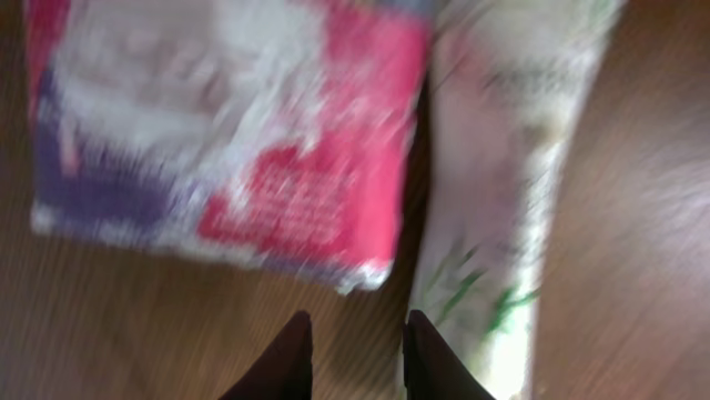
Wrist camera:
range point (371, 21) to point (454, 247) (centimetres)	8.2
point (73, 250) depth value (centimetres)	19.2
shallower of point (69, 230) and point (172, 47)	point (172, 47)
